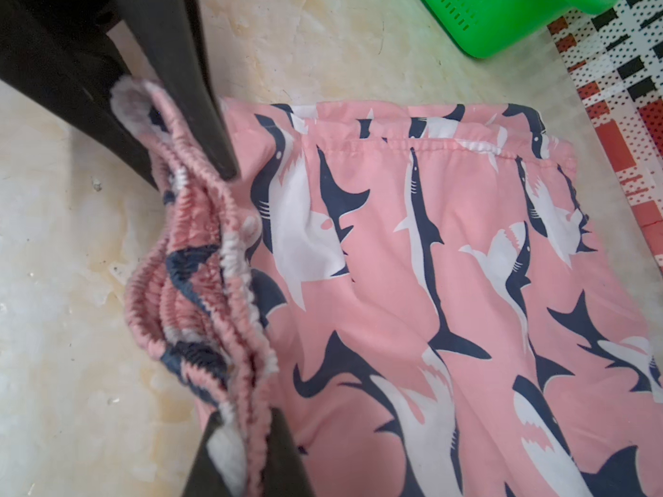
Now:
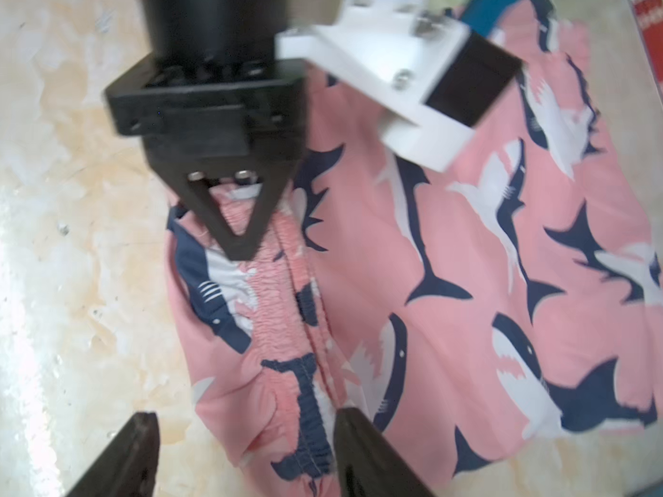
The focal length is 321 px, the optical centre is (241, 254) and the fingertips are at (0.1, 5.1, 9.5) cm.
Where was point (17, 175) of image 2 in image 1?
[63, 130]
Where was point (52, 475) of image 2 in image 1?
[40, 436]
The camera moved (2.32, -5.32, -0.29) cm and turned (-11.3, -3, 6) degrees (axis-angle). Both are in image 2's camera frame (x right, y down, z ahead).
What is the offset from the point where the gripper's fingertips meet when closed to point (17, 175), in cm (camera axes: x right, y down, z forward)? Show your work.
Same point in image 1: (63, 130)
Lens distortion: small
Corrected for the turn = (63, 130) rotated by (11.3, 3, -6) degrees = (53, 76)
Parallax in y = 76 − 175 = -99 px
Pixels from centre = 76 − 254 = -178 px
Depth = (focal length × move down − pixels from centre × move ahead) / parallax = (321 × (-5.32) − (-178) × (-0.29)) / (-99) = (-1707.72 − 51.62) / (-99) = -1759.34 / (-99) = 17.8 cm
Right of the camera ≈ -12.4 cm
Down from the camera ≈ -4.1 cm
Offset = (right, down, depth) − fingertips = (-12.4, -4.1, 17.8) − (0.1, 5.1, 9.5) = (-12.5, -9.2, 8.3) cm
Would closing now pinch that exact spot? no
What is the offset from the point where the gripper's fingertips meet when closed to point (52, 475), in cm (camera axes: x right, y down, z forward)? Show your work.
Same point in image 1: (40, 436)
Lens distortion: small
Corrected for the turn = (40, 436) rotated by (11.3, 3, -6) degrees = (93, 373)
Parallax in y = 373 − 475 = -102 px
Pixels from centre = 373 − 254 = 119 px
Depth = (focal length × move down − pixels from centre × move ahead) / parallax = (321 × (-5.32) − 119 × (-0.29)) / (-102) = (-1707.72 − (-34.51)) / (-102) = -1673.21 / (-102) = 16.4 cm
Right of the camera ≈ -9.7 cm
Down from the camera ≈ 10.5 cm
Offset = (right, down, depth) − fingertips = (-9.7, 10.5, 16.4) − (0.1, 5.1, 9.5) = (-9.8, 5.4, 6.9) cm
Would closing now pinch that exact spot? no
